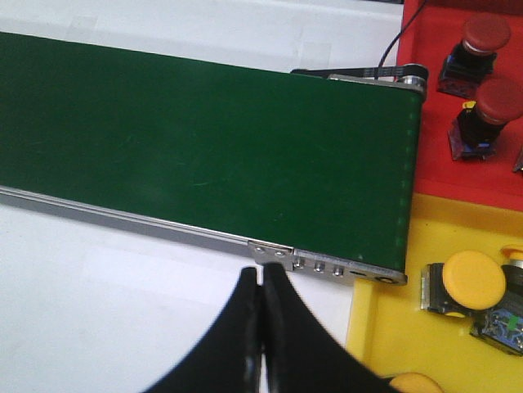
- How far must the jaws travel forward to reach the level of the yellow tray at pixel [441, 237]? Round it.
- 21 centimetres
- Tell me whether the yellow tray at pixel [441, 237] sits left of the fingers. (yes/no)
- no
- If the hand keeps moving straight where it points, how far until the fingertips are level with the red tray at pixel [433, 123]? Round it.
- 28 centimetres
- Should the TCP slide left or right to align with the red tray at pixel [433, 123]?
- right
